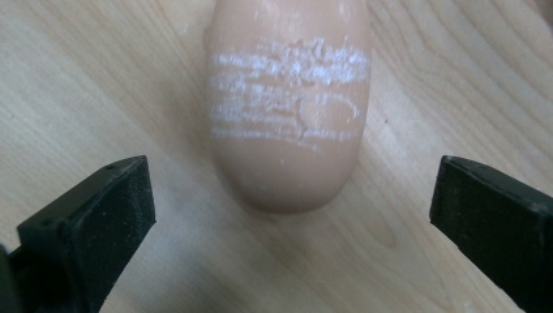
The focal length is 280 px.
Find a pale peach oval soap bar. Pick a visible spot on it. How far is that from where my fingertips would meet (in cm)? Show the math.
Where the fingertips would meet: pixel (298, 178), depth: about 11.2 cm
Pale peach oval soap bar: pixel (291, 106), depth: about 9.1 cm
Ahead = object depth - fingertip depth = 9.1 - 11.2 = -2.1 cm
Right of the fingertips: about -0.4 cm
Down from the fingertips: about -2.5 cm
Distance = sqrt(ahead^2 + right^2 + down^2) = sqrt((-2.1)^2 + (-0.4)^2 + (-2.5)^2) = 3.3 cm
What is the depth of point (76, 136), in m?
0.12
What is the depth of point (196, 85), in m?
0.12
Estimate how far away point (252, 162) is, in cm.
9.6
